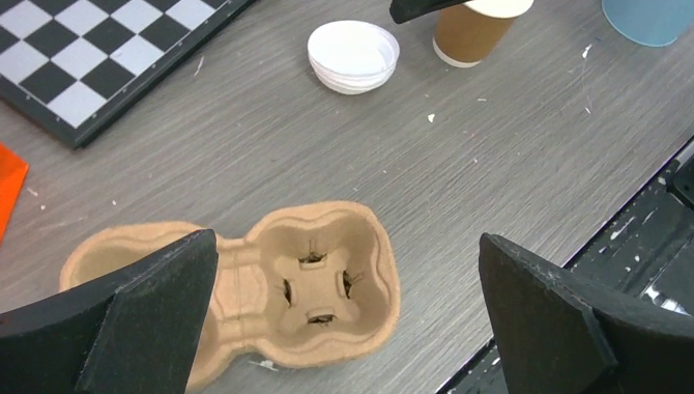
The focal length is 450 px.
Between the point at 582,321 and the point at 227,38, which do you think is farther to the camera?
the point at 227,38

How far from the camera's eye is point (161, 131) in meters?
0.416

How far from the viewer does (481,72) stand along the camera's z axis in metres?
0.493

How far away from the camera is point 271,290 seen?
305 millimetres

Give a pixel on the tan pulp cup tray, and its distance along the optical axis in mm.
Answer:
(371, 312), 315 mm

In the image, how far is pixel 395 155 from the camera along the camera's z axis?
1.436 ft

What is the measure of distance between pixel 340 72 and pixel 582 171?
0.270 meters

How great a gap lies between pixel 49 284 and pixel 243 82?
24.4cm

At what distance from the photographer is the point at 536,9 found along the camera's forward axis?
544 mm

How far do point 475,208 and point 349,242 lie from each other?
15.3 centimetres

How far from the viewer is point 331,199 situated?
411mm

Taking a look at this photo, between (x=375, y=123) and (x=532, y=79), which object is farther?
(x=532, y=79)

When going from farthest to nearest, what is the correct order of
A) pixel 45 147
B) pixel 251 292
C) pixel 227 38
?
1. pixel 227 38
2. pixel 45 147
3. pixel 251 292

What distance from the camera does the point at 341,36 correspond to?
1.526 feet

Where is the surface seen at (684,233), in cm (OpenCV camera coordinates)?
(33.9, 3.7, 44.1)

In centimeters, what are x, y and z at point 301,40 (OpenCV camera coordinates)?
(-4.8, -16.8, 47.9)

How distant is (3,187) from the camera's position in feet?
1.162

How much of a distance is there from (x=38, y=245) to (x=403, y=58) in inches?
15.18
